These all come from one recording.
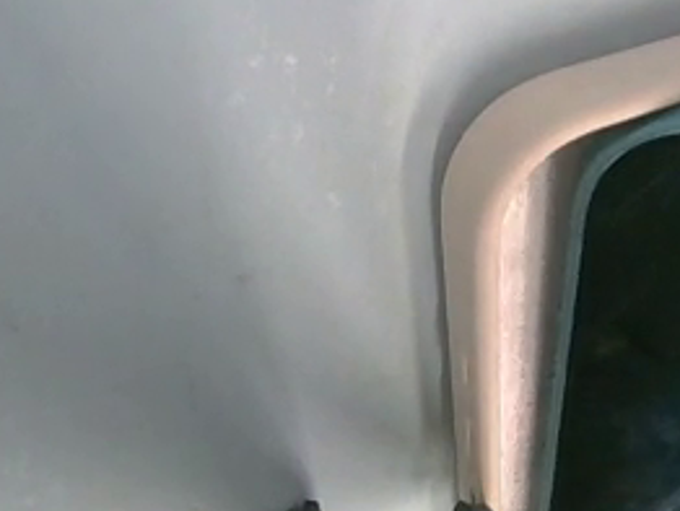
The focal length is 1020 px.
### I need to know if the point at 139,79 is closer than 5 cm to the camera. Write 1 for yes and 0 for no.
0

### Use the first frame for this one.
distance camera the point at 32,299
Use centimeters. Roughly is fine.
11 cm

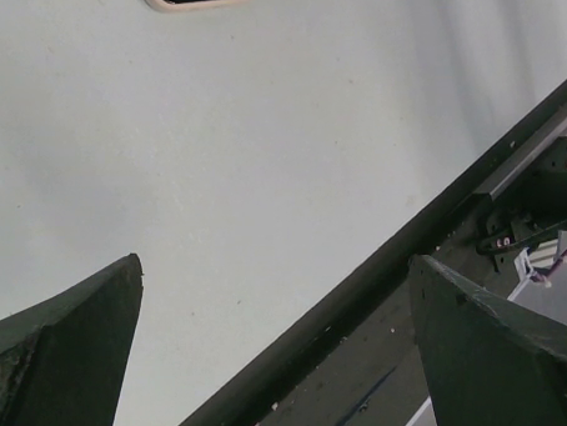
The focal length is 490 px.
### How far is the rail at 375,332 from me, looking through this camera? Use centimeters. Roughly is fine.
41 cm

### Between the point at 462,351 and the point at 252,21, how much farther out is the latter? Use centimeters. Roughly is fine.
22 cm

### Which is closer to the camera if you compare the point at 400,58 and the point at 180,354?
the point at 180,354

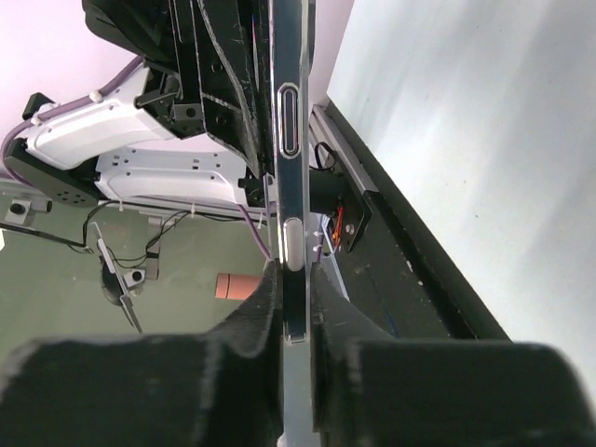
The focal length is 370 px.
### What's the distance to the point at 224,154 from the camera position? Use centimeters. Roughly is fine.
49 cm

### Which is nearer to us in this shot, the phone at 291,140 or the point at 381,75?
the phone at 291,140

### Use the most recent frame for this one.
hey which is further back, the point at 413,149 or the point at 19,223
the point at 19,223

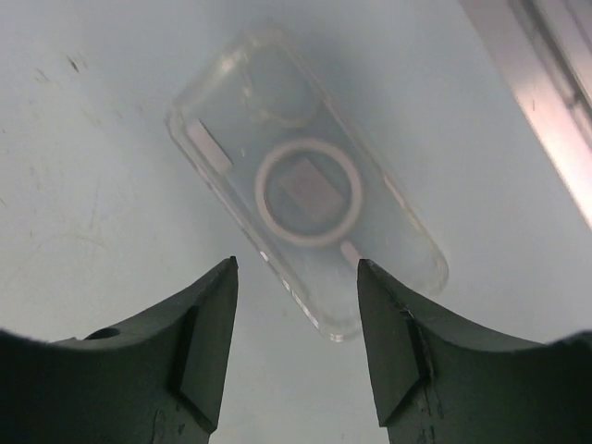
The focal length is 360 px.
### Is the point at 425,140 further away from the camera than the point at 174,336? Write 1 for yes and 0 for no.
1

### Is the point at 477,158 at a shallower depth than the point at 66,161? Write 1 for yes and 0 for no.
1

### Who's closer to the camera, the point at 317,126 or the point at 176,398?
the point at 176,398

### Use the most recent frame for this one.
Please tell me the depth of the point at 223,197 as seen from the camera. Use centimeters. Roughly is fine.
20 cm

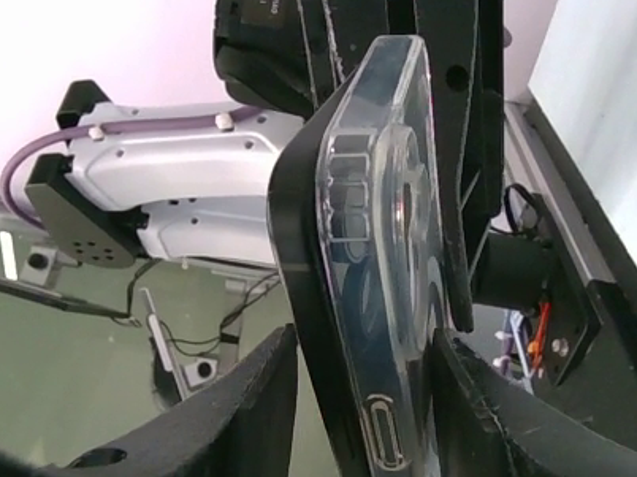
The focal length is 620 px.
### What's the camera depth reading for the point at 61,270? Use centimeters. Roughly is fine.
92 cm

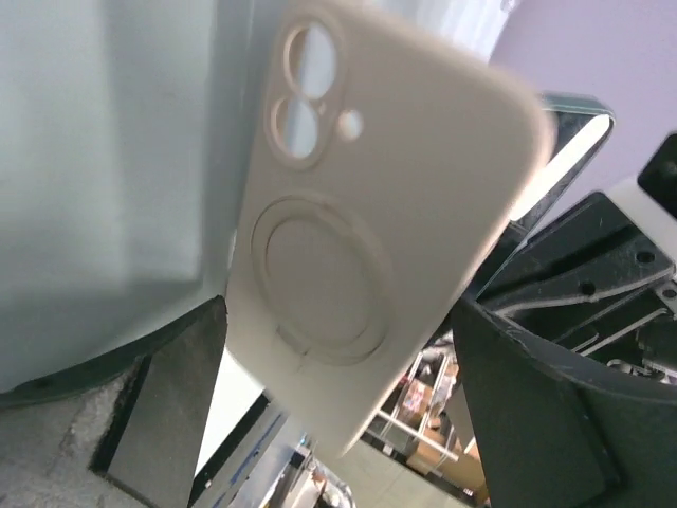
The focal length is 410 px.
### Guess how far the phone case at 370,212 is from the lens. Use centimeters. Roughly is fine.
11 cm

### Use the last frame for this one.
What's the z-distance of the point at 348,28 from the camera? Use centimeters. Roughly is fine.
10 cm

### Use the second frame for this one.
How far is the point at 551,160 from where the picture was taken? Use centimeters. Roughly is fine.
56 cm

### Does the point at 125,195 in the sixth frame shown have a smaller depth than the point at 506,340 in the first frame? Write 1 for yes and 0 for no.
1

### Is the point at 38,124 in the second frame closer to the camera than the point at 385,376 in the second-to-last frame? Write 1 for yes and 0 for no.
0

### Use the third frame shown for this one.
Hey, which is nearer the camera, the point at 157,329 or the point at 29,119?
the point at 29,119

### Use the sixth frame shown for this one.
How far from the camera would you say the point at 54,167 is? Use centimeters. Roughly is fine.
8 cm

